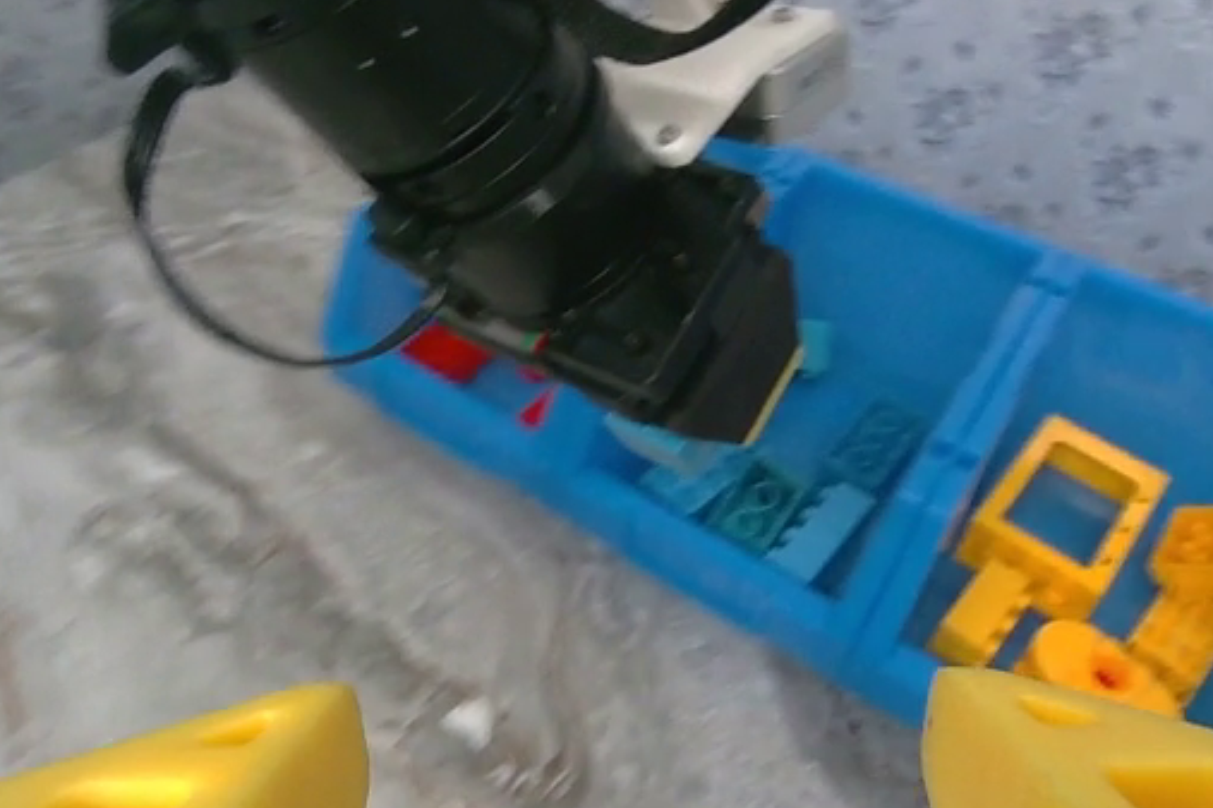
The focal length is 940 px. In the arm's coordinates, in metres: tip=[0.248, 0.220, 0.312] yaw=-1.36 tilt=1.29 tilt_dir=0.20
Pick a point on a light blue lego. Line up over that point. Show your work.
Light blue lego: pixel (825, 526)
Spot straight below the gripper: below the picture
Error right in the picture ~ 0.101 m
Error up in the picture ~ 0.232 m
Picture right, in the arm's axes = (cos(yaw), sin(yaw)) = (cos(-1.36), sin(-1.36)) = (0.209, -0.978)
Picture up, in the arm's axes = (-sin(yaw), cos(yaw)) = (0.978, 0.209)
Move = error right * picture right + error up * picture up = 0.101 * (0.209, -0.978) + 0.232 * (0.978, 0.209) = (0.248, -0.050) m
Goal = tip + move = (0.248, 0.220) + (0.248, -0.050) = (0.496, 0.170) m
Length of the move = sqrt(0.248**2 + (-0.050)**2) = 0.253 m
Lined up to begin with (within 0.02 m)? 0.253 >= 0.02, so no
